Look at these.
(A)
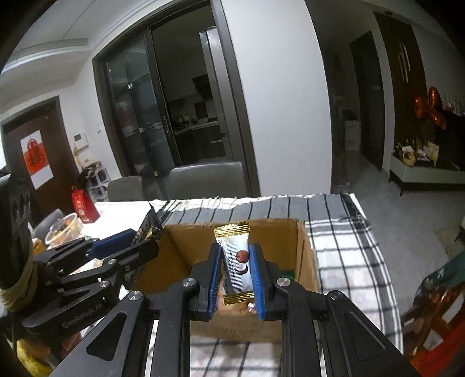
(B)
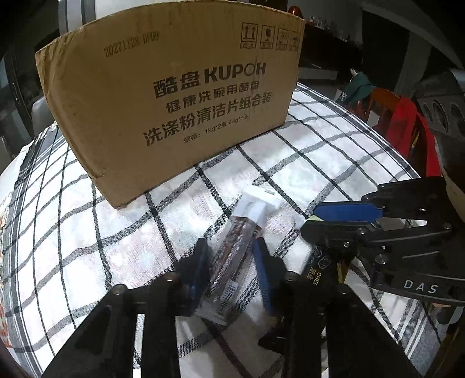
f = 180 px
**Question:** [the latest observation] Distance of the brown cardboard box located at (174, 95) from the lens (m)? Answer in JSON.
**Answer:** {"answer_m": 0.11}

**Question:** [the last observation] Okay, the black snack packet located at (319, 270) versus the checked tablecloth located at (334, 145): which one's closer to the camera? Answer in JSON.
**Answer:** {"answer": "black snack packet"}

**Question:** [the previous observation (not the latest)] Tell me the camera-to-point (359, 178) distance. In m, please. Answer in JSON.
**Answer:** {"answer_m": 1.91}

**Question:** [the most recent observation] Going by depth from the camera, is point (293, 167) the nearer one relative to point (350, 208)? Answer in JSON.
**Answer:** {"answer": false}

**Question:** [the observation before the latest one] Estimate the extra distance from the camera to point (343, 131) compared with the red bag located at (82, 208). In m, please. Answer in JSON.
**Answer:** {"answer_m": 2.00}

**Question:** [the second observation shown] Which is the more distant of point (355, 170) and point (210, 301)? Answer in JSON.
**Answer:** {"answer": "point (355, 170)"}

